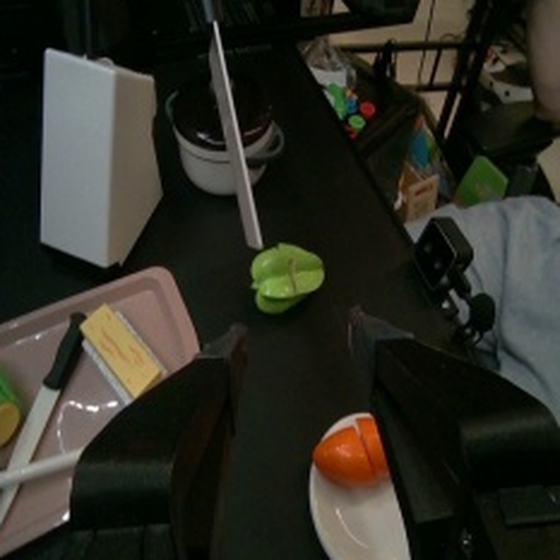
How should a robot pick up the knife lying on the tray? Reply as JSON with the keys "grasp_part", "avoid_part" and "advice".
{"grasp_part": "black handle", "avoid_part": "blade", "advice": "Grip the handle firmly, lift slowly and keep the blade pointed away from people."}

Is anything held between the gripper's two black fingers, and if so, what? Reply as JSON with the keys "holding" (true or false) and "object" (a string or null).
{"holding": false, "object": null}

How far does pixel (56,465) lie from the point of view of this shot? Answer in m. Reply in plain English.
The camera is separated from pixel (56,465) by 0.297 m.

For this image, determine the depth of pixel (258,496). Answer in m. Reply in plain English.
In this image, the depth of pixel (258,496) is roughly 0.300 m.

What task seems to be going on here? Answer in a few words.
Sorting or picking up toy food

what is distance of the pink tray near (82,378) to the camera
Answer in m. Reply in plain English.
The pink tray near (82,378) appears at a camera distance of 0.334 m.

